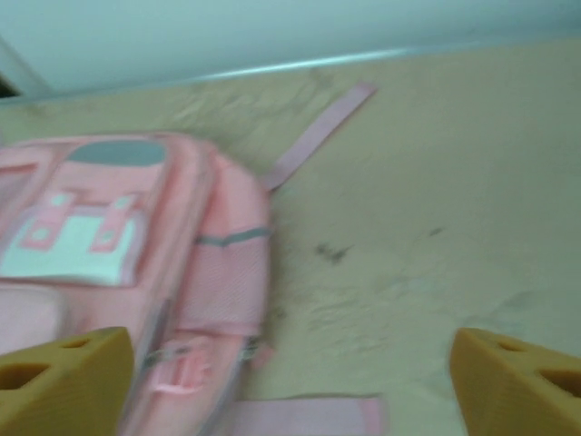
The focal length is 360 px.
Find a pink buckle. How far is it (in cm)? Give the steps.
Location: (182, 372)
Endpoints: (158, 365), (211, 365)
Size in the image = 211 - 158 = 53 px
Physical size ≈ 3.6 cm
Depth = focal length · physical size / size in the image = 360 · 3.6 / 53 = 24.5 cm
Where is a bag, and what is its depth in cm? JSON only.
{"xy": [138, 232], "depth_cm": 28.7}
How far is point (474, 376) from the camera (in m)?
0.083
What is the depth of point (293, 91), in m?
0.466
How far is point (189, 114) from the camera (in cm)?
48.6
